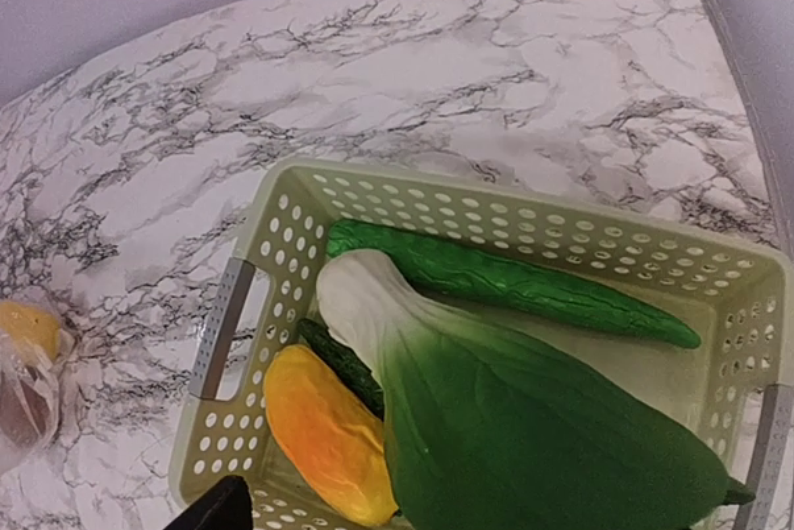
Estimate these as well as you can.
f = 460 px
**Question:** Viewing the camera frame through a mirror by mistake, on which side of the gripper would the yellow fruit at (33, 328) seem to be, right or left?
**Answer:** right

**Question:** Is 'go right' good advice for getting the gripper to the yellow fruit at (33, 328), judging by the camera view?
**Answer:** no

